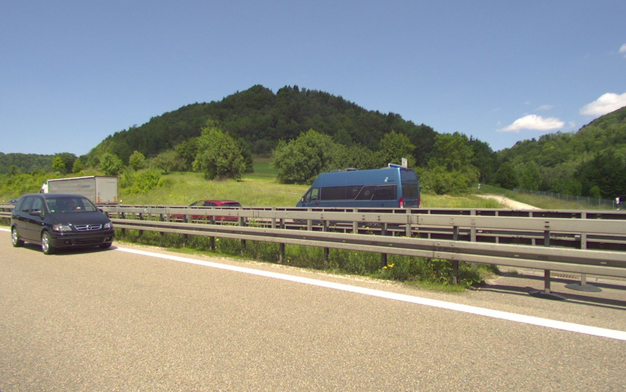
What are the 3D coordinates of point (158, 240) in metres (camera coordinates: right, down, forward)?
(-5.14, 1.42, 12.46)

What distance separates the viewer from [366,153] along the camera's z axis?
70.2 metres

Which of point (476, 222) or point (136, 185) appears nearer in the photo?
point (476, 222)

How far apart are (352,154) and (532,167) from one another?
110 feet

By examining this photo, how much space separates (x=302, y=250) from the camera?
29.3 feet

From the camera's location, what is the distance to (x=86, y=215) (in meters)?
11.0

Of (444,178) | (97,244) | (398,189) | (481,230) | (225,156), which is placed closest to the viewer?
(481,230)

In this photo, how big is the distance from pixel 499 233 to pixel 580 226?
2182mm

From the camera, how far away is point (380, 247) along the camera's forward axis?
7.12 metres

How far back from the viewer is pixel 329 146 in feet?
262

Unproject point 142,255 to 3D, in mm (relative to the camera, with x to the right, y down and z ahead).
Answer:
(-4397, 1497, 9692)

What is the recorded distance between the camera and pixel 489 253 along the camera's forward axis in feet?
20.0

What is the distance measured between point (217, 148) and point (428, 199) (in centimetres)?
6651

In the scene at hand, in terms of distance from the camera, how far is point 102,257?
30.7 feet

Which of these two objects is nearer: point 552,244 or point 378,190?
point 552,244

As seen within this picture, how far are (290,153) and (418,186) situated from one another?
5829cm

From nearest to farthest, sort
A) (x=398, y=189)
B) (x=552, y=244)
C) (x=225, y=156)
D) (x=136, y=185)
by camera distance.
(x=552, y=244) → (x=398, y=189) → (x=136, y=185) → (x=225, y=156)

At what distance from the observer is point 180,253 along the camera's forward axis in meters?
10.5

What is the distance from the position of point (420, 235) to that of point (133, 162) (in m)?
72.5

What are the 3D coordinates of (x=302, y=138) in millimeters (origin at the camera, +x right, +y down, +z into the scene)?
(-2208, -10596, 73204)

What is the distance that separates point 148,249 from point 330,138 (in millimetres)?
70383

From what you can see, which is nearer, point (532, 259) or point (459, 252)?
point (532, 259)

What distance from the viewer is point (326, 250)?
29.2 feet
